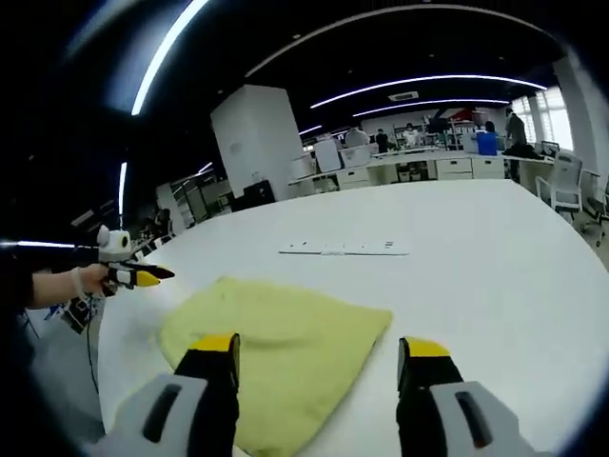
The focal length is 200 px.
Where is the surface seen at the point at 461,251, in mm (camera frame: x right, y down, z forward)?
(239, 14, 266)

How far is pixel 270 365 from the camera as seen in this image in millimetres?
183

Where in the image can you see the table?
[495, 276]

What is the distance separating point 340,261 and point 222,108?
11.486ft

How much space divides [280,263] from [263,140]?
268.7 cm

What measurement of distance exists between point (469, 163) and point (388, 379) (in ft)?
7.022

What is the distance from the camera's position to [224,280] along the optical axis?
0.402 metres

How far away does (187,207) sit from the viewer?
17.359ft

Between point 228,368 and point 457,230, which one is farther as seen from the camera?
point 457,230

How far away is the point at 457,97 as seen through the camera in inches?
138.72

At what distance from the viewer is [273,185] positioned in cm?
270.1

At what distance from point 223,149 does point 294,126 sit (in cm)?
127.2

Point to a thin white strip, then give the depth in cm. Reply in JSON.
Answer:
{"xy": [344, 248], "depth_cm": 39.9}

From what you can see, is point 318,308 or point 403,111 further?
point 403,111

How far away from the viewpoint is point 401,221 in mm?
448

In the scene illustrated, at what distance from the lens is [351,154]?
2.090 metres

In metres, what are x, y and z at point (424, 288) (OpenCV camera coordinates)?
(0.141, 0.059, 0.229)

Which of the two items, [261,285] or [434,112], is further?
[434,112]

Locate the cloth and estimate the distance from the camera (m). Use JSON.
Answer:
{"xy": [276, 358], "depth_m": 0.191}

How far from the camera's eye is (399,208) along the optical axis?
1.769 feet
